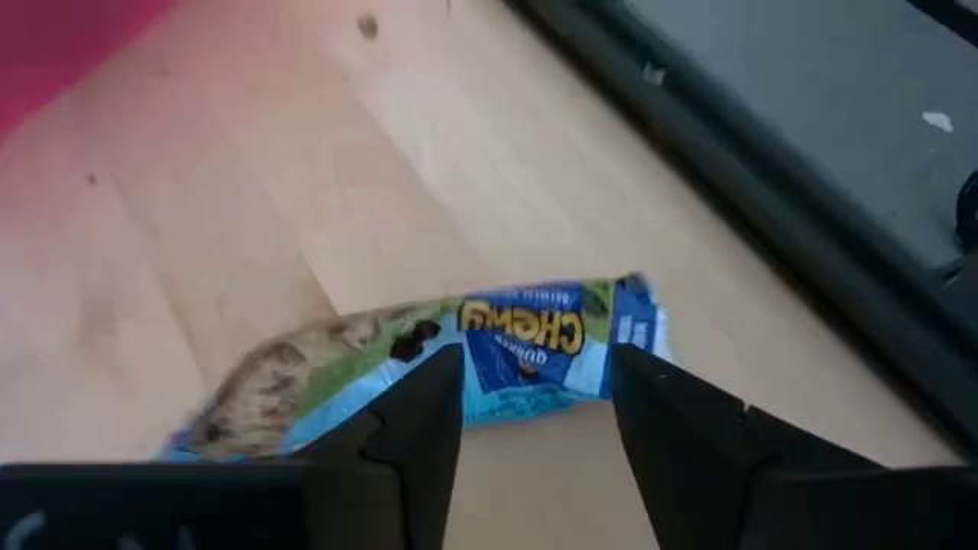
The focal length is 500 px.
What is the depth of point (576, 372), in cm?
12.2
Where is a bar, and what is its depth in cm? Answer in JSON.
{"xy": [520, 344], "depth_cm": 12.3}
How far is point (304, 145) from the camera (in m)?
0.184
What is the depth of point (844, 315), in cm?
13.2
